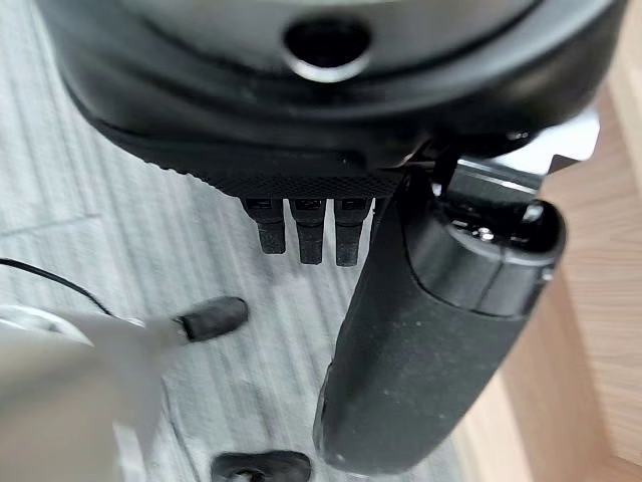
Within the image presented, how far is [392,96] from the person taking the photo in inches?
1.85

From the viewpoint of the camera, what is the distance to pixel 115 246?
0.508m

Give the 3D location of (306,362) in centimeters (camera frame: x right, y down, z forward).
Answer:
(-5.4, 20.2, 55.9)

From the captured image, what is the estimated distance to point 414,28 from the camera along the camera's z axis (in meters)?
0.042

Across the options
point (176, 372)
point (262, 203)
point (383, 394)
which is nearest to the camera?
point (383, 394)

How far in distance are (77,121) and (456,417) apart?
67.9 cm

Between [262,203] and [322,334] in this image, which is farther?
[322,334]

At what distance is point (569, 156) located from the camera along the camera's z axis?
5.5 centimetres

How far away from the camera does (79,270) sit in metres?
0.495

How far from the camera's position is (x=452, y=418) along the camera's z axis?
0.072m

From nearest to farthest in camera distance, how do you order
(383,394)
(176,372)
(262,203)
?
(383,394) → (262,203) → (176,372)

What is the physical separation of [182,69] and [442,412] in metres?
0.084

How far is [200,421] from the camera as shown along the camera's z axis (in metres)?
0.519

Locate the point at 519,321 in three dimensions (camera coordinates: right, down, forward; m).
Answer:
(0.035, 0.013, 0.058)

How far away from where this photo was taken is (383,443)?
78mm

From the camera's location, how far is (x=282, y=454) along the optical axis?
0.534 metres

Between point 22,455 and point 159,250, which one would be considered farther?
point 159,250

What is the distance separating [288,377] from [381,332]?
53.8 centimetres

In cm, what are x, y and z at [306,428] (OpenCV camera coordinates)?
(-5.4, 32.0, 55.3)

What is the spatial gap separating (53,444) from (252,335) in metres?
0.410

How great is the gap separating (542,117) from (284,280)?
527mm

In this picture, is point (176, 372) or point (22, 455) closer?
point (22, 455)

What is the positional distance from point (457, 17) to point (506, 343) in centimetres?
5.6
